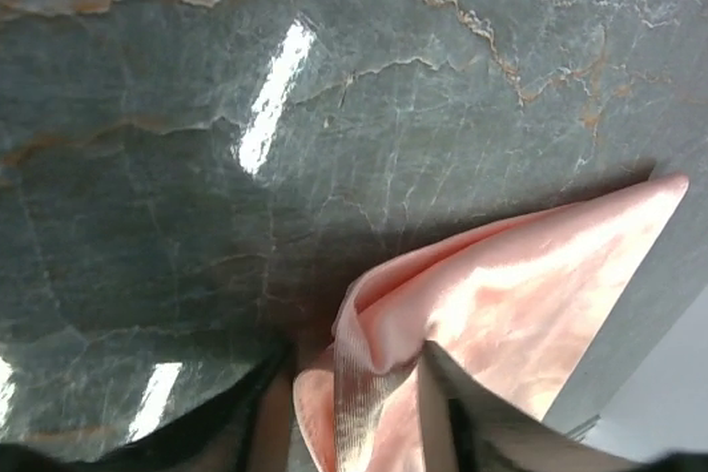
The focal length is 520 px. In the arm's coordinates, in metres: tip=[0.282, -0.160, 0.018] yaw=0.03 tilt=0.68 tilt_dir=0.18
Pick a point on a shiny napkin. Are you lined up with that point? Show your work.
Shiny napkin: pixel (514, 294)
Going straight down, the gripper lands at: (354, 354)
Gap right in the image ≈ 0.078 m
Gap up in the image ≈ -0.025 m (measured in the arm's xy plane; from this camera angle, the point appears above the landing spot)
Image right, in the arm's axes = (cos(yaw), sin(yaw)) = (cos(0.03), sin(0.03)) = (1.000, 0.030)
Image up, in the arm's axes = (-sin(yaw), cos(yaw)) = (-0.030, 1.000)
Move = gap right × image right + gap up × image up = 0.078 × (1.000, 0.030) + (-0.025) × (-0.030, 1.000) = (0.079, -0.023) m
Target = tip + move = (0.282, -0.160) + (0.079, -0.023) = (0.361, -0.183) m
Distance to move = √(0.079² + (-0.023)²) = 0.082 m
Lined up (within 0.02 m)? 0.082 ≥ 0.02, so no
